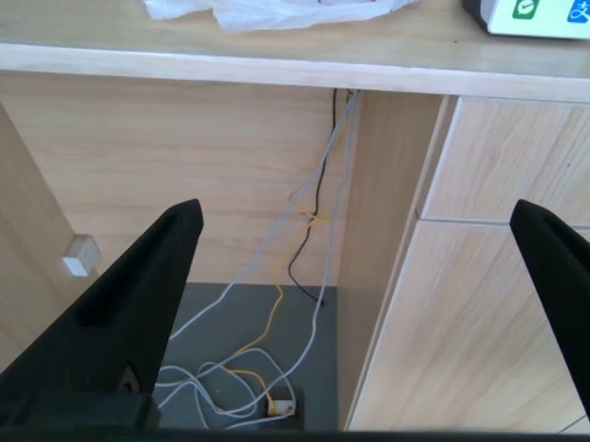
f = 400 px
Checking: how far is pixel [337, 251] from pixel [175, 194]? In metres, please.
About 0.45 metres, straight-line.
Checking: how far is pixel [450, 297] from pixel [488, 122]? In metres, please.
About 0.26 metres, straight-line.
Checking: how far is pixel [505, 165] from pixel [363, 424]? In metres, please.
About 0.64 metres, straight-line.
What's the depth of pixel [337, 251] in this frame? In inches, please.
It's roughly 44 inches from the lens.
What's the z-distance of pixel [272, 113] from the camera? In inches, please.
Approximately 33 inches.
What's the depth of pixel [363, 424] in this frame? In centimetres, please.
78 centimetres or so.
